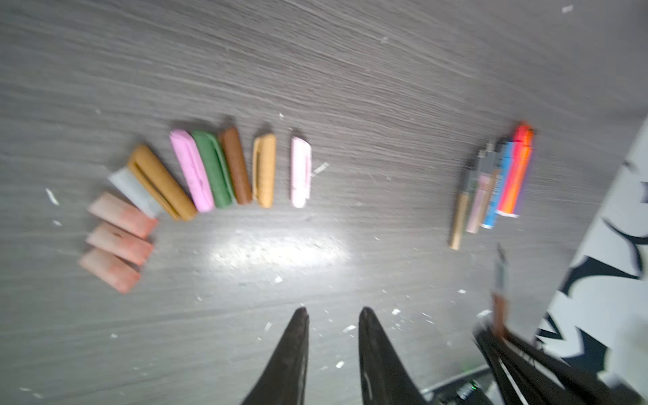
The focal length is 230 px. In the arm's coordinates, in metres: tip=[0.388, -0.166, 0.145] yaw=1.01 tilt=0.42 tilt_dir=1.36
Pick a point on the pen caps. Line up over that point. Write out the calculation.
Pen caps: at (213, 168)
Going straight down, the gripper lands at: (274, 206)
Error right in the picture ≈ -0.045 m
Error up in the picture ≈ 0.041 m
Picture right, in the arm's axes = (cos(yaw), sin(yaw)) = (cos(1.01), sin(1.01)) = (0.532, 0.847)
Picture up, in the arm's axes = (-sin(yaw), cos(yaw)) = (-0.847, 0.532)
Move = error right × picture right + error up × picture up = -0.045 × (0.532, 0.847) + 0.041 × (-0.847, 0.532) = (-0.059, -0.016) m
Target = tip + move = (0.388, -0.166) + (-0.059, -0.016) = (0.329, -0.182) m
Length of the move = √((-0.059)² + (-0.016)²) = 0.061 m
Lined up already (within 0.02 m)? 0.061 ≥ 0.02, so no
